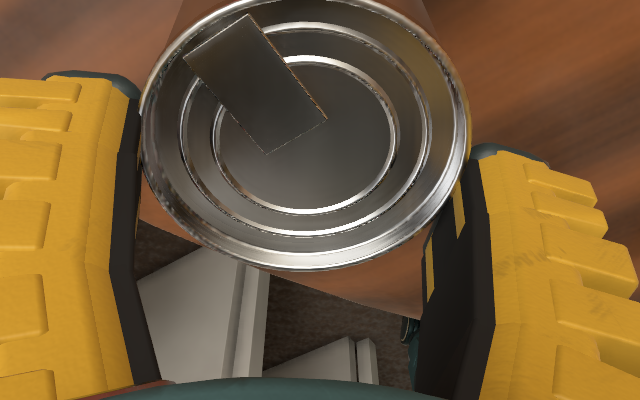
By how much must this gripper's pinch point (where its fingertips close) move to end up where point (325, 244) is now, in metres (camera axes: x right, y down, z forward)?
(0.006, 0.009, 0.014)

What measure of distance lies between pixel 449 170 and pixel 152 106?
57 mm

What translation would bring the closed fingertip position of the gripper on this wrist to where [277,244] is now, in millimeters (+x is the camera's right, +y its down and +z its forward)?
(-5, 9, 13)

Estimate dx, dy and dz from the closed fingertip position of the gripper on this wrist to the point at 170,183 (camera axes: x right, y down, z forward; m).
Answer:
(-0.025, -0.004, 0.002)

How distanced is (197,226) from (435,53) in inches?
2.30

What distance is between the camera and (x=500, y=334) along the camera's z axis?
0.081 m

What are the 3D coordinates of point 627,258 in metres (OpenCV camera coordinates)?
(0.049, 0.009, 0.097)

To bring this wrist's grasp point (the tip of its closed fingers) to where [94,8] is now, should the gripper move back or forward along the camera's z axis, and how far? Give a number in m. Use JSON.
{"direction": "forward", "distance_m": 0.074}

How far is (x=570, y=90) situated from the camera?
0.211 meters

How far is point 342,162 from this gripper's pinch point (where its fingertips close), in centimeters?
1.2

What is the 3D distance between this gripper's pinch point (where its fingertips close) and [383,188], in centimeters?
1.8

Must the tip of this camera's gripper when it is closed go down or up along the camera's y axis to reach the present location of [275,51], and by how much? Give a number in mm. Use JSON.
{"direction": "up", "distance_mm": 26}

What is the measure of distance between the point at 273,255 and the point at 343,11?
0.182 ft

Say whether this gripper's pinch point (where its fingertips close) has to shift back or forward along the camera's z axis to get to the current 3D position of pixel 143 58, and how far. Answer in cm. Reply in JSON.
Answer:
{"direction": "forward", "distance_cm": 8.5}

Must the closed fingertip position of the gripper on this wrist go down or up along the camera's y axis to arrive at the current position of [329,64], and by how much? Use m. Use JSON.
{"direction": "up", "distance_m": 0.024}

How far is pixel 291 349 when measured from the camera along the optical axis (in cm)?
151.1

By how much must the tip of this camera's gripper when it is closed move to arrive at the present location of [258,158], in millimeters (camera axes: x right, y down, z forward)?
(-7, -9, -1)

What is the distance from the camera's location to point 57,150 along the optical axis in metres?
0.088

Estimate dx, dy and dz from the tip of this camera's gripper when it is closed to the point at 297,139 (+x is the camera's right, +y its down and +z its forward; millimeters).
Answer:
(0, -12, -3)

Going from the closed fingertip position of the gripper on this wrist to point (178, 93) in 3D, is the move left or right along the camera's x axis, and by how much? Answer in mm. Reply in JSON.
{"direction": "left", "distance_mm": 20}
